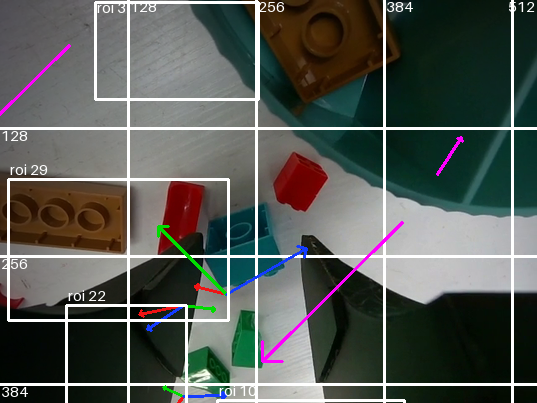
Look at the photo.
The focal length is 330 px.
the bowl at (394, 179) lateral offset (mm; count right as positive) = +31
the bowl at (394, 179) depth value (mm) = 63
